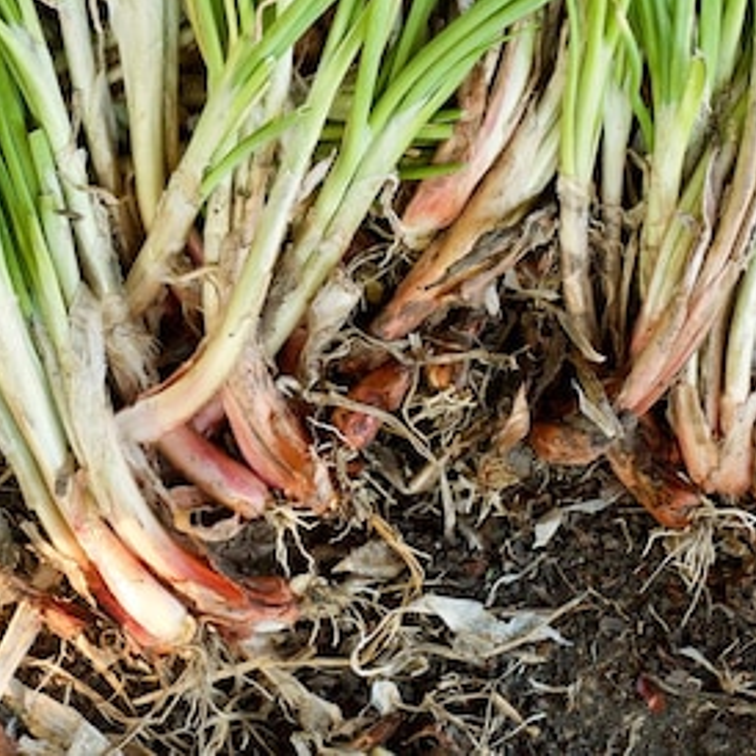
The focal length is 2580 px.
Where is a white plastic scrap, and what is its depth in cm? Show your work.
Position in the image: (489, 627)
Edges: (406, 608), (567, 641)
Apparent size = sqrt((567 - 406)**2 + (641 - 608)**2) = 164 px
Physical size ~ 6.0 cm
Depth = focal length * physical size / apparent size = 2580 * 6.0 / 164 = 94.4 cm
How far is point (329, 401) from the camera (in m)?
0.919
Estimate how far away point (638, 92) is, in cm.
88.2
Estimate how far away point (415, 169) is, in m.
0.886
